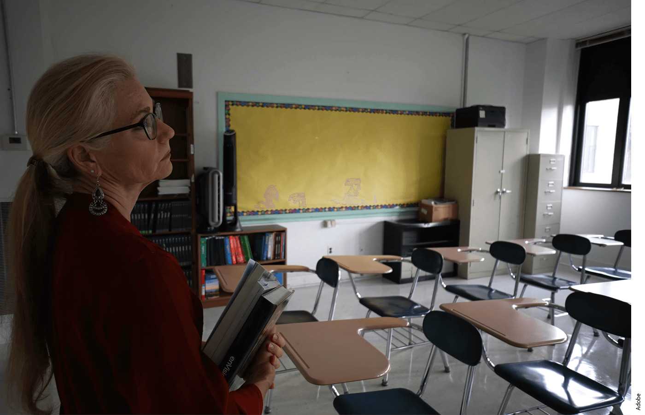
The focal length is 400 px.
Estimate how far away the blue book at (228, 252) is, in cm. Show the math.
Edge pixels: (226, 236), (229, 264)
True size ≈ 29.5 cm
Size in pixels = √((229 − 226)² + (264 − 236)²) = 28 px
Distance = focal length × true size / size in pixels = 400 × 29.5 / 28 = 421.4 cm
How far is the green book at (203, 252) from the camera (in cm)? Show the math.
Edge pixels: (203, 237), (204, 267)
True size ≈ 30.4 cm
Size in pixels = √((204 − 203)² + (267 − 237)²) = 30 px
Distance = focal length × true size / size in pixels = 400 × 30.4 / 30 = 405.3 cm
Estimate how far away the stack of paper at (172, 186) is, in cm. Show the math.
Edge pixels: (157, 188), (190, 188)
True size ≈ 32.7 cm
Size in pixels = 190 − 157 = 33 px
Distance = focal length × true size / size in pixels = 400 × 32.7 / 33 = 396.4 cm
